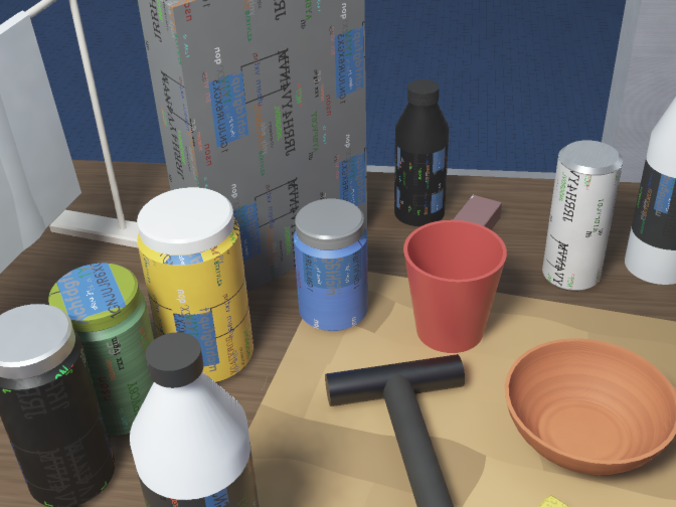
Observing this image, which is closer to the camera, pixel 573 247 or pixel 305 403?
pixel 305 403

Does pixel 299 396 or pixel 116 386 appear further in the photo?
pixel 299 396

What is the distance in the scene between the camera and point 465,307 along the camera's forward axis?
722 mm

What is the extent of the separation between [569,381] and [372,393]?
15.8 cm

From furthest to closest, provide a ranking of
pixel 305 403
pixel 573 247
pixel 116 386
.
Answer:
1. pixel 573 247
2. pixel 305 403
3. pixel 116 386

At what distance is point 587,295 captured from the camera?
2.697 feet

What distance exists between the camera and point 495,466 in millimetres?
668

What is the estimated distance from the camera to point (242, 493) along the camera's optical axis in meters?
0.524

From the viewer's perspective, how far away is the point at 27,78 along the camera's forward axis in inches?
27.78

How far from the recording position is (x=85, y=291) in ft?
2.122

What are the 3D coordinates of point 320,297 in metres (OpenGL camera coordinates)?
(-0.015, -0.038, -0.760)

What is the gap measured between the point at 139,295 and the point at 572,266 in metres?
0.389

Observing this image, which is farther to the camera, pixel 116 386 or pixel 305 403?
pixel 305 403

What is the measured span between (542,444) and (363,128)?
347 mm

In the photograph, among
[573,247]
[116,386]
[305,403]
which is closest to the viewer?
[116,386]

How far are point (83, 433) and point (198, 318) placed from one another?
0.423 feet

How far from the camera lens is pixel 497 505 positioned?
640mm

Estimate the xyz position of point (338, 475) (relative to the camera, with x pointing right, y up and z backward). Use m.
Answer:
(0.000, -0.166, -0.664)

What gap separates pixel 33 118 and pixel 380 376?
0.353 m

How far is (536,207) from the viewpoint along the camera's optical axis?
3.066 feet

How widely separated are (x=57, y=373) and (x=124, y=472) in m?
0.135

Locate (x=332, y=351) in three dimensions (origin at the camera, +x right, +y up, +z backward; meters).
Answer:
(-0.005, -0.085, -0.769)

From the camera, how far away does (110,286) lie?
65.1 centimetres
